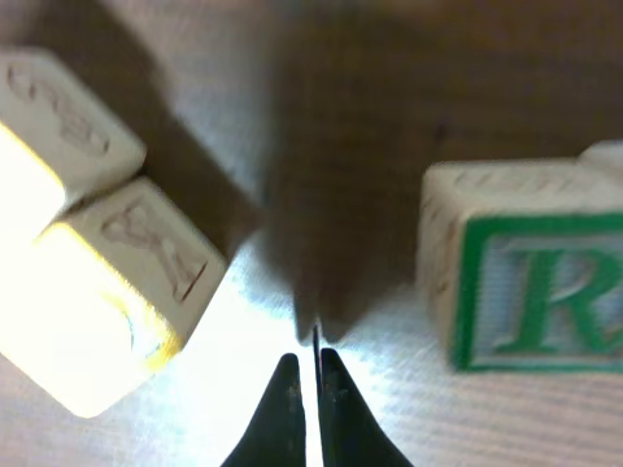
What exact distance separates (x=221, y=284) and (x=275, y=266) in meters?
0.015

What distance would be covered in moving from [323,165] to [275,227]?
0.059 ft

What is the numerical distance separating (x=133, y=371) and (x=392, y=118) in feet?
0.225

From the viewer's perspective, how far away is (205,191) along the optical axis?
3.67 inches

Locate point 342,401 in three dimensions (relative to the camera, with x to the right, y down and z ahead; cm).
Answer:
(0.5, 2.8, 6.9)

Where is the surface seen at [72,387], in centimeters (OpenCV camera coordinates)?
(-4.4, 2.8, 7.5)

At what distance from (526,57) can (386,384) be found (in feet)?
0.262

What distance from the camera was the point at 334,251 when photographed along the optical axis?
96 millimetres

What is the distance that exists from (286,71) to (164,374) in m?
0.083

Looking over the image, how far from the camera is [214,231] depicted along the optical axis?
0.096 m

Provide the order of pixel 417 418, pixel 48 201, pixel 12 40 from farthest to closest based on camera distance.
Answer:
pixel 417 418, pixel 12 40, pixel 48 201

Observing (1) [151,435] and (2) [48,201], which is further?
(1) [151,435]

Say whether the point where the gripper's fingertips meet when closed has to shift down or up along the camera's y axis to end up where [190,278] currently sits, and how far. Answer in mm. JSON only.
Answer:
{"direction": "up", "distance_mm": 26}

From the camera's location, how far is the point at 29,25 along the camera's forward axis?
0.273 ft

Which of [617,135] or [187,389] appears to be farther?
[187,389]

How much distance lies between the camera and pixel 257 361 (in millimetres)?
108

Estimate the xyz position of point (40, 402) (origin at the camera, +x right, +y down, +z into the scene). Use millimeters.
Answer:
(-79, 49, 119)

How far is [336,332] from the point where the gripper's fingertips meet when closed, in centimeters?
1.7

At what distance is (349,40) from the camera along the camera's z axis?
81 mm

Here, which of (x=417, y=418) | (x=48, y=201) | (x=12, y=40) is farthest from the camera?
(x=417, y=418)

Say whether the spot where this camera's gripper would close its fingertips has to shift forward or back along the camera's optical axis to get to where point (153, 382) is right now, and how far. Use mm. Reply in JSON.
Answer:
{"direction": "forward", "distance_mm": 19}

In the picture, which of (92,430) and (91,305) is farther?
(92,430)

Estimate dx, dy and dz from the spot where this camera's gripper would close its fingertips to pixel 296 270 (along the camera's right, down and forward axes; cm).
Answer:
(0.0, -2.6, 0.4)

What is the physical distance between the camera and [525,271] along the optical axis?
6.2 cm

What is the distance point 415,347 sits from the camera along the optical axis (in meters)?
0.104

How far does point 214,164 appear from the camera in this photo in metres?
0.091

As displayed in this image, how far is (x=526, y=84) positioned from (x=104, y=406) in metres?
0.100
